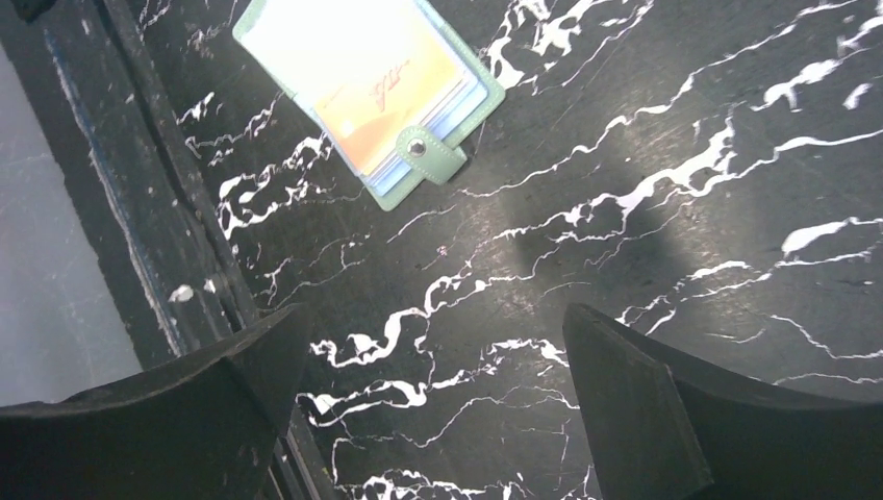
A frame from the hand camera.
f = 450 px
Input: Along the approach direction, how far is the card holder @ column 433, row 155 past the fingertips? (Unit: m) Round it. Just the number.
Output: 0.12
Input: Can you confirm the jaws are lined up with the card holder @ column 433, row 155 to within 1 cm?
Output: no
